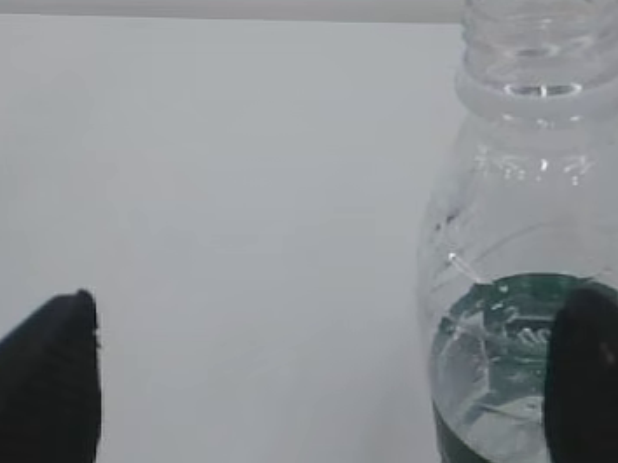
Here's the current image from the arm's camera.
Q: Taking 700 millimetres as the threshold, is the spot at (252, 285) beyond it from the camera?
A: nope
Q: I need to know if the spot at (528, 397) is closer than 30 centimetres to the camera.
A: yep
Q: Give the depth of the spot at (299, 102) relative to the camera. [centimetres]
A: The camera is 45.4 centimetres from the spot at (299, 102).
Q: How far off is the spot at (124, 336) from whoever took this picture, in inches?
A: Estimated at 13.4 inches.
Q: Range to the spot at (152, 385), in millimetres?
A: The spot at (152, 385) sits about 321 millimetres away.
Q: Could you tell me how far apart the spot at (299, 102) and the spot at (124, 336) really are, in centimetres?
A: My estimate is 17.1 centimetres.
